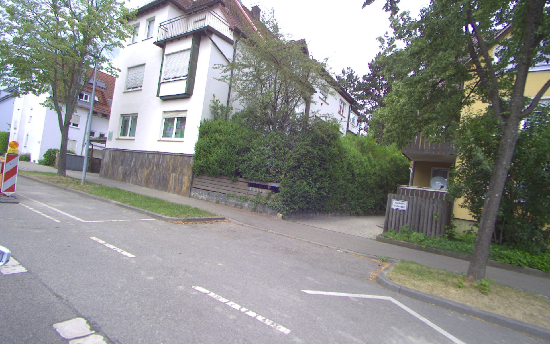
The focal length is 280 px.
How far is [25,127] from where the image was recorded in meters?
32.0

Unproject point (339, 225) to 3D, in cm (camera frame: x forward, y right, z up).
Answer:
(1162, 260, -182)

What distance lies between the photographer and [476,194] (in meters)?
8.38

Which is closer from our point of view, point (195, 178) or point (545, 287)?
point (545, 287)

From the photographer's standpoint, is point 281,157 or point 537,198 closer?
point 537,198

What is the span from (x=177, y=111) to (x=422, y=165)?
14195mm

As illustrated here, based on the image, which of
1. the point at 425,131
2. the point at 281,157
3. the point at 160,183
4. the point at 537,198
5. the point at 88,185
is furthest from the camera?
the point at 160,183

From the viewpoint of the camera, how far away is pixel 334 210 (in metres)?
14.9

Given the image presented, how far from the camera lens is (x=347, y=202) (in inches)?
646

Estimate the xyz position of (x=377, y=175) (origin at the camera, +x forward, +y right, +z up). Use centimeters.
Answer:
(2195, 790, 33)

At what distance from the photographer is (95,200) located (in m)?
10.4

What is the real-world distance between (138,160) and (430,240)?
1570 centimetres

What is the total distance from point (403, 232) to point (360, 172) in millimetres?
8722

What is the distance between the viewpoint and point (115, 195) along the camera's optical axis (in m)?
11.4

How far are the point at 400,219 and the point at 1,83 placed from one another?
1894 centimetres

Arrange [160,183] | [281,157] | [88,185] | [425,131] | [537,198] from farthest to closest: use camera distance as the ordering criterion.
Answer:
[160,183]
[88,185]
[281,157]
[537,198]
[425,131]

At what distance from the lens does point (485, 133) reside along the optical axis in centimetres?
716

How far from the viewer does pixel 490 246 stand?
4862 millimetres

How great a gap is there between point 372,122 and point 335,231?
4048mm

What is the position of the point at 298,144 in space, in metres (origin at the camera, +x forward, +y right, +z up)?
(11.44, 0.92, 1.39)

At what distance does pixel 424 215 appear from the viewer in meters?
9.16

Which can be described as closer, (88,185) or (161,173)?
(88,185)

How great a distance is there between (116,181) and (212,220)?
11763 millimetres
